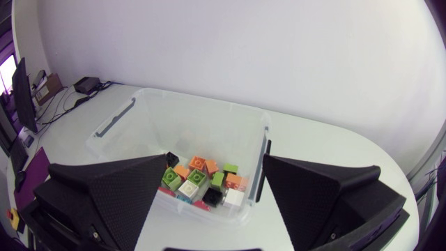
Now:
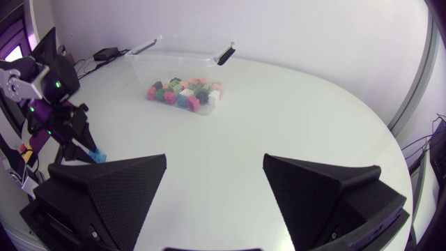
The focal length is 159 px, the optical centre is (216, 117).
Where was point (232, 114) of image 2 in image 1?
[255, 220]
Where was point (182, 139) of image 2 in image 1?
out of view
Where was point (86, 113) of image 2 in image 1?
hidden
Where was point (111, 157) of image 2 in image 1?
out of view
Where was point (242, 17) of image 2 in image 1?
[259, 52]
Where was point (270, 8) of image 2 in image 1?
[301, 41]
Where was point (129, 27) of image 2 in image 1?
[111, 55]
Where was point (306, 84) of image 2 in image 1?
[337, 146]
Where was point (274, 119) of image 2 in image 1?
hidden
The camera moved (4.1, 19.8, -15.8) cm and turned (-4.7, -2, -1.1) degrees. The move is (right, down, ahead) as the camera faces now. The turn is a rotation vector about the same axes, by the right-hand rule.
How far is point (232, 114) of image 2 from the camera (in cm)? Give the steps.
In image 1: (255, 220)
Lens distortion: too large to triangulate
Depth: about 43.9 cm
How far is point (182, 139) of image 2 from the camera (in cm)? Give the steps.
In image 1: out of view, so can't triangulate
Depth: about 38.4 cm
